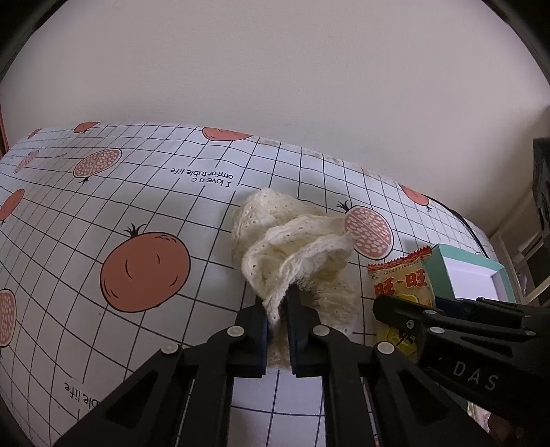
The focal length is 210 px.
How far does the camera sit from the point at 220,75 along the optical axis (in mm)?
232

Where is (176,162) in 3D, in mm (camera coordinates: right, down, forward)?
(-104, -76, 198)

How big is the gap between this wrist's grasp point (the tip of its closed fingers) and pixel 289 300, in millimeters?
36

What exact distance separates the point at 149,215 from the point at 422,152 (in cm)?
38.4

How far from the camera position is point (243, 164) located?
215 millimetres

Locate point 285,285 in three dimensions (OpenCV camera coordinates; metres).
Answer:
(0.005, 0.024, 0.097)

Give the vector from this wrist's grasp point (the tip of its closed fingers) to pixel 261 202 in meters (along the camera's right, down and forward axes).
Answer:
(-0.008, -0.056, 0.003)

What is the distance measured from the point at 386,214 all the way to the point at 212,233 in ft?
0.612

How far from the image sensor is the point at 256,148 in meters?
0.241

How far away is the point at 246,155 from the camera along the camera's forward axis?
8.92 inches

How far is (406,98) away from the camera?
0.212 meters

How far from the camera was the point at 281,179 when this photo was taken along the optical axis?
0.694 feet

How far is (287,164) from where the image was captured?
9.10 inches

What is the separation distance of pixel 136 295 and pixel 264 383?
0.310 ft

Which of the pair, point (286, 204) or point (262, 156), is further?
point (262, 156)

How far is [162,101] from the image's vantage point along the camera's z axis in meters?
0.256

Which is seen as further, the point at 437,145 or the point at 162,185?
the point at 437,145

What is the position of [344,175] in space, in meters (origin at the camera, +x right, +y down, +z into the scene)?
(0.087, -0.074, 0.244)

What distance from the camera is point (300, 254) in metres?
0.101

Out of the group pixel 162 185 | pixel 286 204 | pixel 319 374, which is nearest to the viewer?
pixel 319 374

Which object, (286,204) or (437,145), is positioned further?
(437,145)

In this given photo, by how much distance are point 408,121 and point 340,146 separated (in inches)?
4.78

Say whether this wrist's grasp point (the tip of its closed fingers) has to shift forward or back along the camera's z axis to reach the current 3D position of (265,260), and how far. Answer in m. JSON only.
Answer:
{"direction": "back", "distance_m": 0.029}

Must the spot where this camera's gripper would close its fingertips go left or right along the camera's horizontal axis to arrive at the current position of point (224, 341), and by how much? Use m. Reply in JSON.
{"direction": "left", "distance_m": 0.018}

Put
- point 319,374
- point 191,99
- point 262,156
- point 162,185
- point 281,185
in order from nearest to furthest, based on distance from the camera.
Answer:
1. point 319,374
2. point 162,185
3. point 281,185
4. point 262,156
5. point 191,99

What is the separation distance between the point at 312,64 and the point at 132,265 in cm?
30.1

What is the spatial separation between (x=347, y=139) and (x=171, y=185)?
25.2 cm
